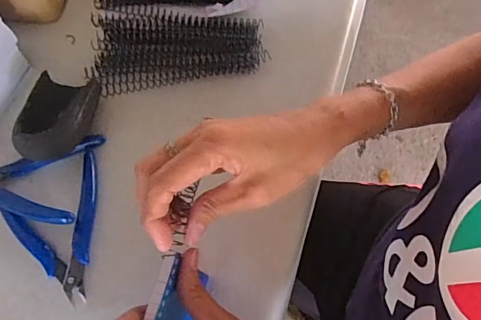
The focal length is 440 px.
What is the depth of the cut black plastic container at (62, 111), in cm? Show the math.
Endpoints: (17, 117), (95, 117)
True span ≈ 6.9 cm
Span in the image = 95 - 17 = 78 px
Distance from the camera = focal length * true span / span in the image = 440 * 6.9 / 78 = 38.9 cm
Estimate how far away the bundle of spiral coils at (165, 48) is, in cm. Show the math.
Endpoints: (85, 68), (261, 40)
True span ≈ 17.2 cm
Span in the image = sqrt((261 - 85)^2 + (68 - 40)^2) = 178 px
Distance from the camera = focal length * true span / span in the image = 440 * 17.2 / 178 = 42.5 cm
